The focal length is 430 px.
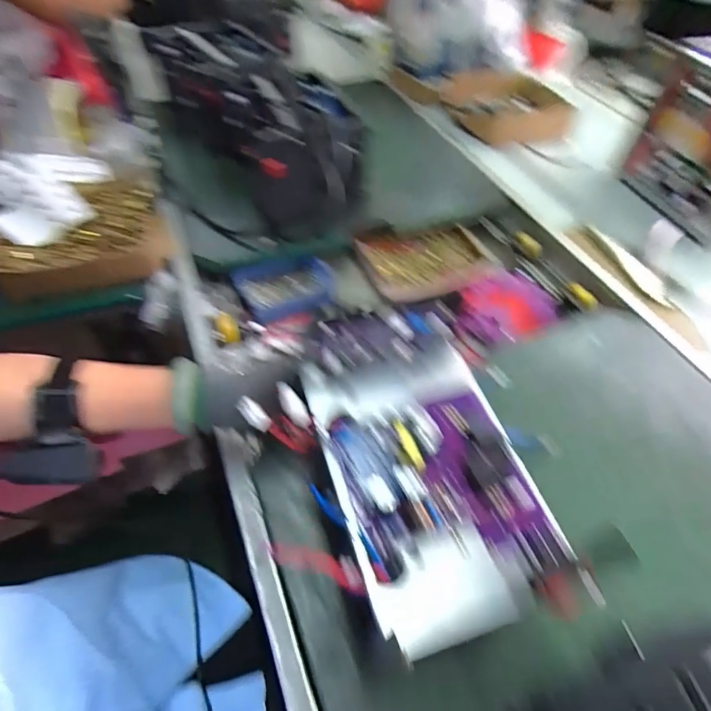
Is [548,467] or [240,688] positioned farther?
[548,467]

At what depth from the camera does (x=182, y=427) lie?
40.6cm

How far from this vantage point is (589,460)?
0.521 meters

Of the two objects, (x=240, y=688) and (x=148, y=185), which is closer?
(x=240, y=688)

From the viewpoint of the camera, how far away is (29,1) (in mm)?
1012

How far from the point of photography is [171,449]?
1.133m

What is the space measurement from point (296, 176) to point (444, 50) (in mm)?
599

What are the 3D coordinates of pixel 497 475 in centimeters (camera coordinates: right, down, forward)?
(10.6, 9.0, 32.5)

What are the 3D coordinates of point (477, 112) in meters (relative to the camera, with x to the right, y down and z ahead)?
(0.274, -0.544, 0.969)

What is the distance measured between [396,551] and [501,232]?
676 mm

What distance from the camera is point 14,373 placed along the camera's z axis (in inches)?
14.01

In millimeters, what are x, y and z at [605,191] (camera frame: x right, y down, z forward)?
(516, -338, 893)

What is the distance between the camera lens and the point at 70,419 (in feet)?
1.215

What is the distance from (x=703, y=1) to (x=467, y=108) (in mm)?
1121

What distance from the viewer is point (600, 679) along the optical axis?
34.4 centimetres

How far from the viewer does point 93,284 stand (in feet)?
1.999

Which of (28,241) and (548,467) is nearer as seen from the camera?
(548,467)

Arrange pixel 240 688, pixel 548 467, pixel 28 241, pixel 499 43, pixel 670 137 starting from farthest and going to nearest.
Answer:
1. pixel 499 43
2. pixel 670 137
3. pixel 28 241
4. pixel 548 467
5. pixel 240 688

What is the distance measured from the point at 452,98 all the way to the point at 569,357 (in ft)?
2.727

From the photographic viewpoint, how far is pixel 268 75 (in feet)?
2.443

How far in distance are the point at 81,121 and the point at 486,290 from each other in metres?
0.801

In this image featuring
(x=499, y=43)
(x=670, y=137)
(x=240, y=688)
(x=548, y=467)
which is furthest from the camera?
(x=499, y=43)

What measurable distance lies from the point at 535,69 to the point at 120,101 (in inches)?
38.37
